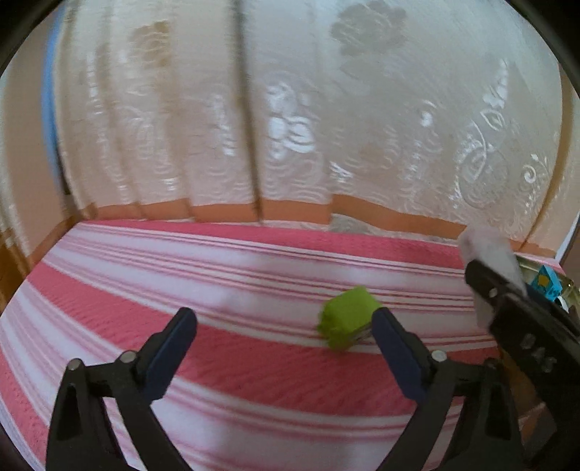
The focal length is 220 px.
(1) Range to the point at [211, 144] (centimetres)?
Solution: Along the camera's viewing axis, the point at [211, 144] is 22.0 cm out.
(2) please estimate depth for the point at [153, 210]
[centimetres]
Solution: The z-distance from the camera to the point at [153, 210] is 29.0 cm.
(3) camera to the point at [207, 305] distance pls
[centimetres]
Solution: The z-distance from the camera to the point at [207, 305] is 18.5 cm.
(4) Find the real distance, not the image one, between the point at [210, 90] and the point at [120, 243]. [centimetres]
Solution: The point at [120, 243] lies at a distance from the point at [210, 90] of about 23.4 cm.
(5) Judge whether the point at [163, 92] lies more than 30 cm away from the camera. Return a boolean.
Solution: false
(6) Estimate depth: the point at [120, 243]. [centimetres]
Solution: In camera coordinates, the point at [120, 243] has a depth of 25.2 cm.
